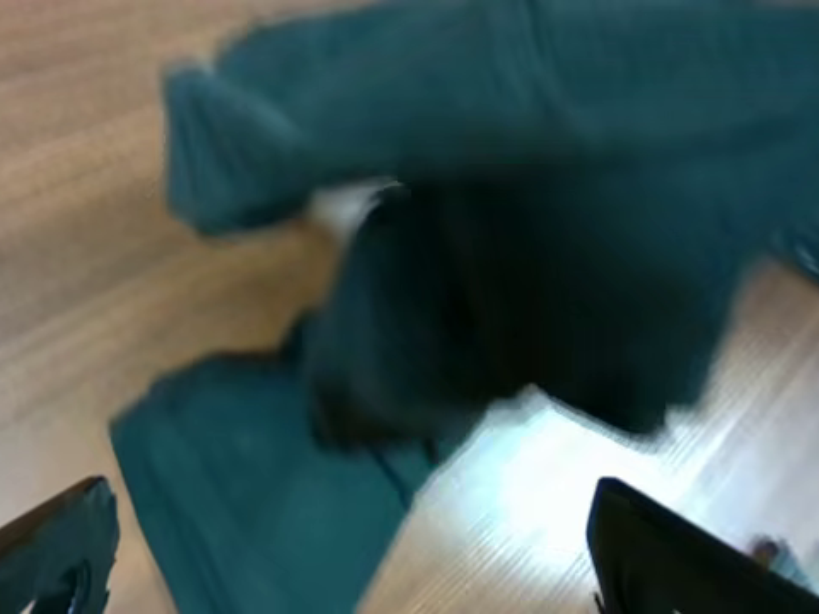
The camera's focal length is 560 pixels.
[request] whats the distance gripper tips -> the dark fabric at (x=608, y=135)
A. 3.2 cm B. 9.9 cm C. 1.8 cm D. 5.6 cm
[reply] B. 9.9 cm
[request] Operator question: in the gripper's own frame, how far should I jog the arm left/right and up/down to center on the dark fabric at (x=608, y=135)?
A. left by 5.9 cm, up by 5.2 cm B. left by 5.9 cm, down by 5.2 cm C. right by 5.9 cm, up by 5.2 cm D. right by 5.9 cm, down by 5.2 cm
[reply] C. right by 5.9 cm, up by 5.2 cm
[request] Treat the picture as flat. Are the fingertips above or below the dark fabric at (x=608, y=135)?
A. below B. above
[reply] A. below
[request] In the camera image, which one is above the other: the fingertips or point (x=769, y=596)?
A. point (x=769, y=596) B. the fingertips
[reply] B. the fingertips
